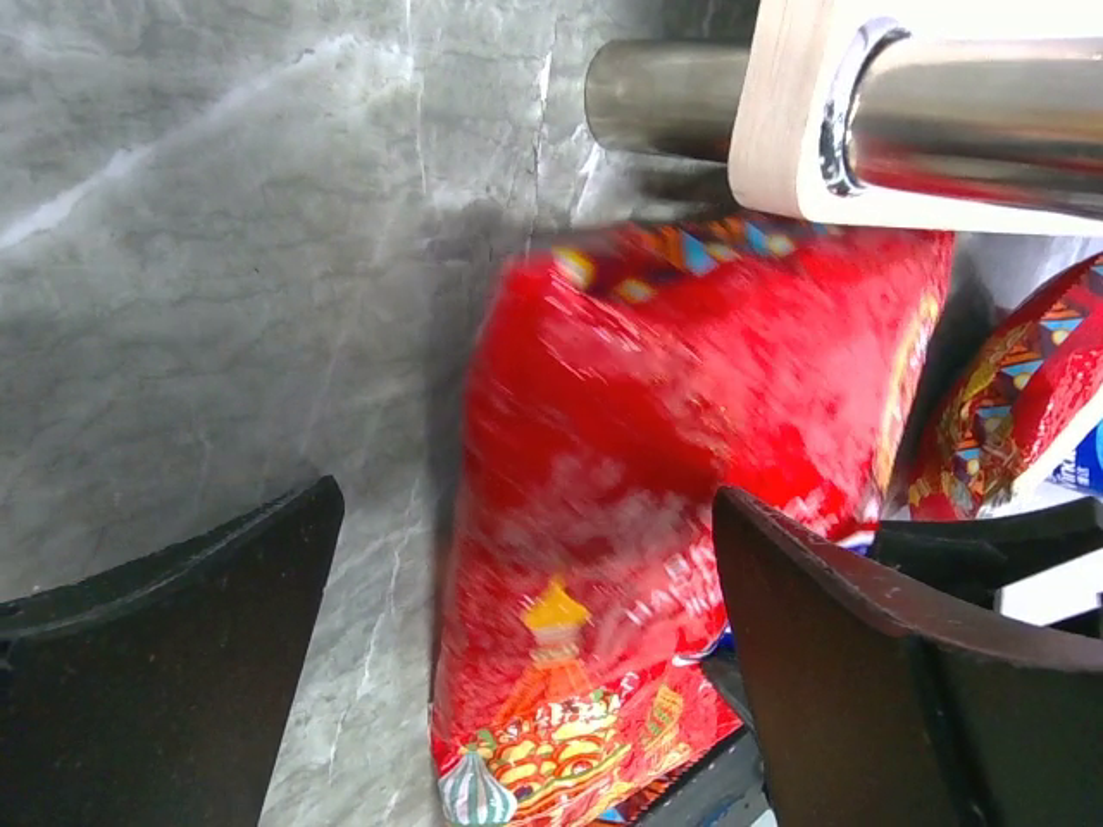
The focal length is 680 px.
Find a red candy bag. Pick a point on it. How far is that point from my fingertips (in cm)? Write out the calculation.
Where the fingertips would meet: at (522, 498), depth ≈ 14.9 cm
Red candy bag: at (1024, 404), depth ≈ 32.1 cm
Ahead = object depth − fingertip depth = 32.1 − 14.9 = 17.2 cm
Right of the fingertips ≈ 23.4 cm
Down from the fingertips ≈ -2.4 cm
Distance = √(ahead² + right² + down²) = √(17.2² + 23.4² + (-2.4)²) = 29.1 cm
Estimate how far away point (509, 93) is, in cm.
14.6
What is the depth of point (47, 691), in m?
0.06
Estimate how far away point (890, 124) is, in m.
0.11
